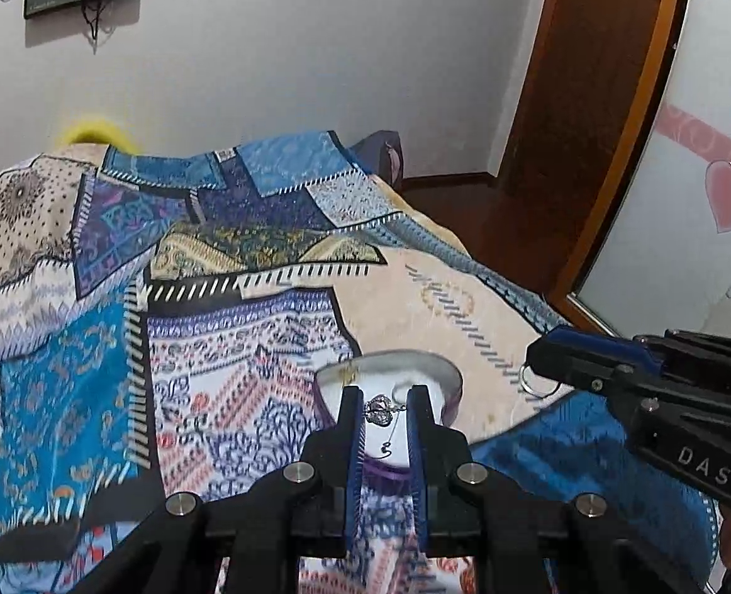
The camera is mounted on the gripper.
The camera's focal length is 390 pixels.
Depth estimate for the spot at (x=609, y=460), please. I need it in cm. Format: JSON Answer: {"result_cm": 21.7}
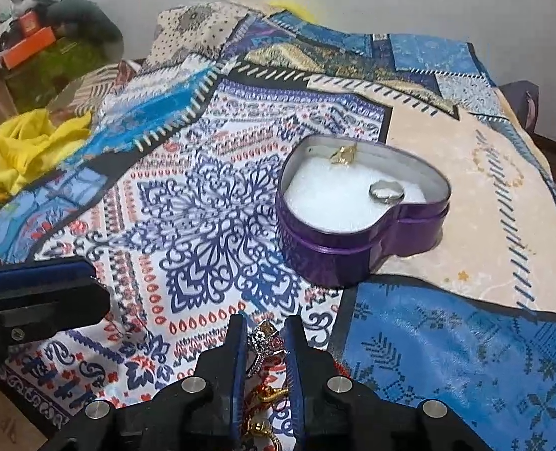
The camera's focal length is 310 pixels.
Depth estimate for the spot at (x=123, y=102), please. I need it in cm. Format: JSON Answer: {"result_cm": 50.9}
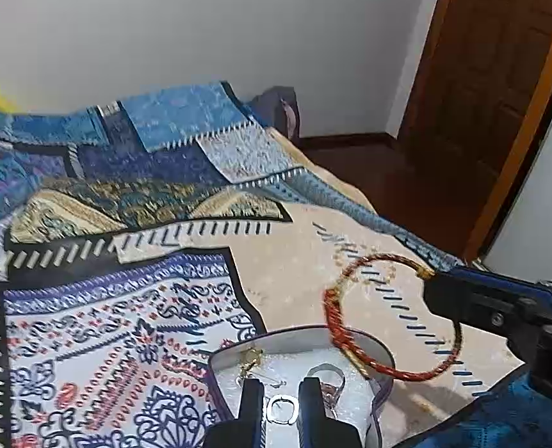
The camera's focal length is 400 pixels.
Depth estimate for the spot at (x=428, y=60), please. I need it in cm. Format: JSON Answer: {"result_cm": 186.2}
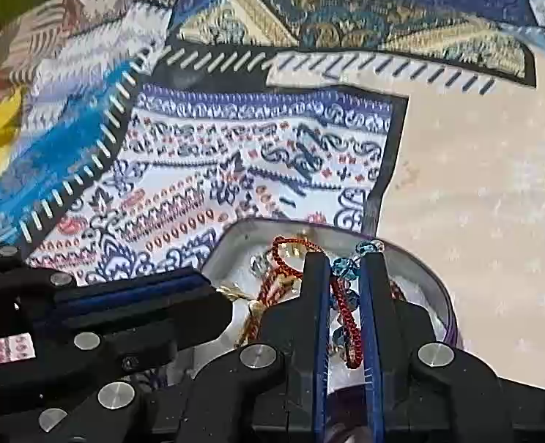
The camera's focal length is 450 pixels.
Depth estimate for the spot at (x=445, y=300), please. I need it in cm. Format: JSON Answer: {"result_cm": 13.8}
